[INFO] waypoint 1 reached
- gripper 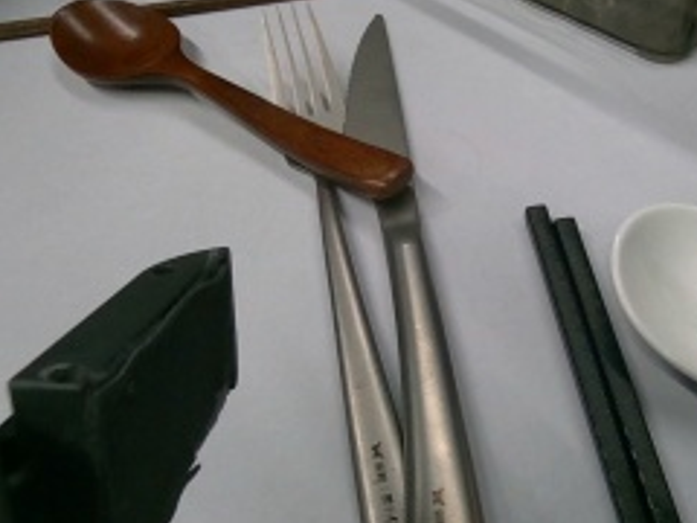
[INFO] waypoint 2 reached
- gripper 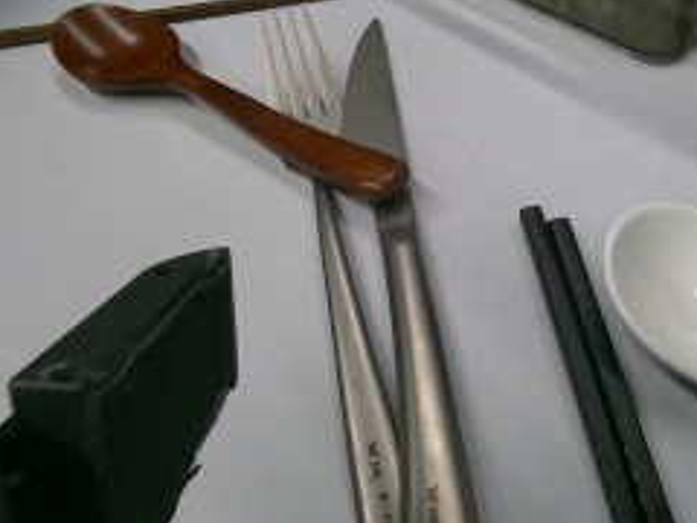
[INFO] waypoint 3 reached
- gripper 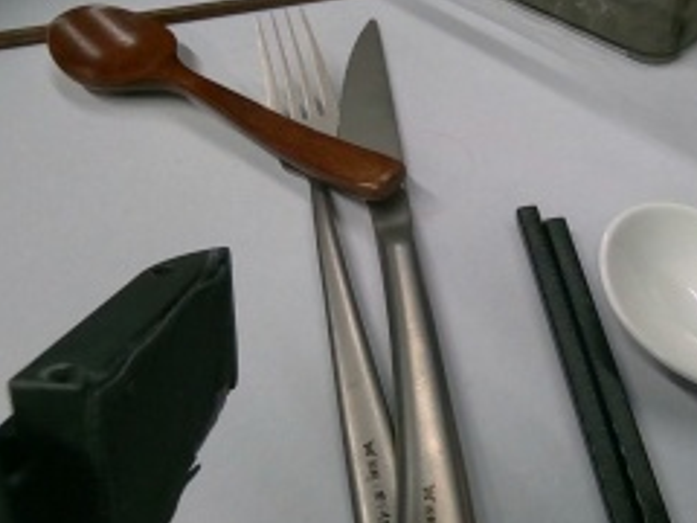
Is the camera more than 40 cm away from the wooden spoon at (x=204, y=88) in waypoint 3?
no

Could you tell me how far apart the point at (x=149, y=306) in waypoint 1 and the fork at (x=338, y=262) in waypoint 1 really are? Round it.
10 cm

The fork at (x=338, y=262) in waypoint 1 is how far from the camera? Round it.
17 cm

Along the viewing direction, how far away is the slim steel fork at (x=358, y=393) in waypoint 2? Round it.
15 cm

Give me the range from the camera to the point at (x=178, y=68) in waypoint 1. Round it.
23 cm

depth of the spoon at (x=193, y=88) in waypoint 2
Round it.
23 cm

